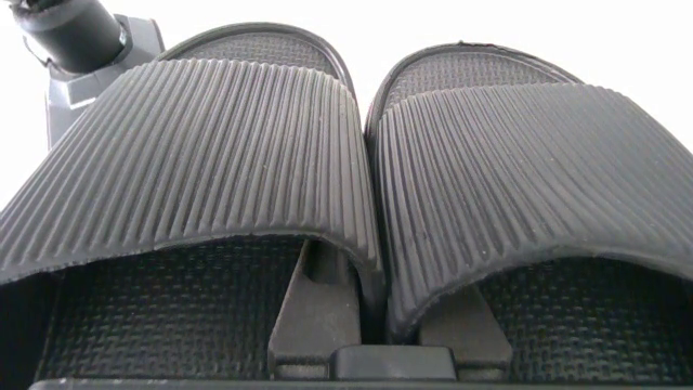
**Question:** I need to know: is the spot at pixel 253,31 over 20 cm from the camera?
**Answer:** No

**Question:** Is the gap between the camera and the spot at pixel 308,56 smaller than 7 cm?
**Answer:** No

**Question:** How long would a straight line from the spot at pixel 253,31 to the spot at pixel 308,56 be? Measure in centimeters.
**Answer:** 2.9

